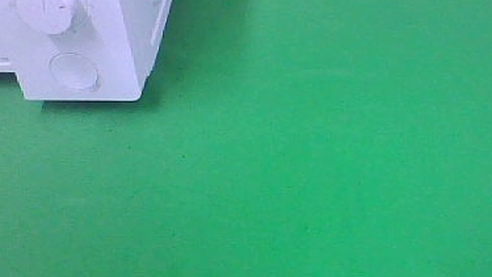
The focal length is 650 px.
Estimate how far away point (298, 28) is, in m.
0.617
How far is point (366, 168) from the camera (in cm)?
49.1
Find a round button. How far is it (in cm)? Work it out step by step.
Pixel: (72, 70)
Edges: (51, 71), (97, 71)
Span in the image = 97 - 51 = 46 px
Real span: about 3.4 cm
Depth = focal length * real span / span in the image = 650 * 3.4 / 46 = 48.0 cm
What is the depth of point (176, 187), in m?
0.477
